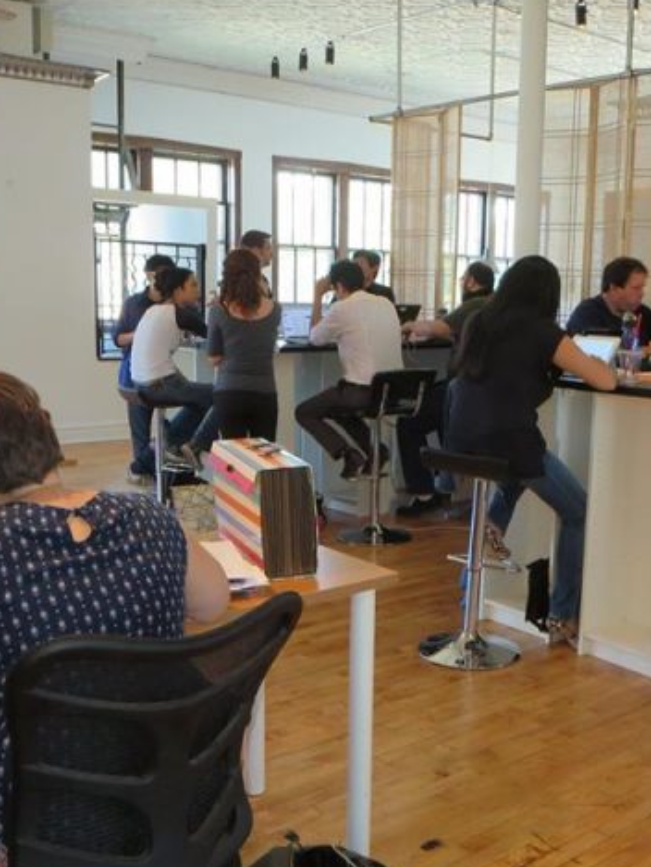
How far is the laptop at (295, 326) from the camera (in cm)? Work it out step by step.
Edges: (295, 303), (295, 344)
Actual span ≈ 28.5 cm
Span in pixels = 344 − 303 = 41 px
Focal length ≈ 1030 px
Distance = focal length × actual span ÷ span in pixels = 1030 × 28.5 ÷ 41 = 716.0 cm
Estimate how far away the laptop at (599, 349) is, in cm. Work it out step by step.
Edges: (572, 339), (620, 343)
Actual span ≈ 19.3 cm
Span in pixels = √((620 − 572)² + (343 − 339)²) = 48 px
Distance = focal length × actual span ÷ span in pixels = 1030 × 19.3 ÷ 48 = 414.1 cm
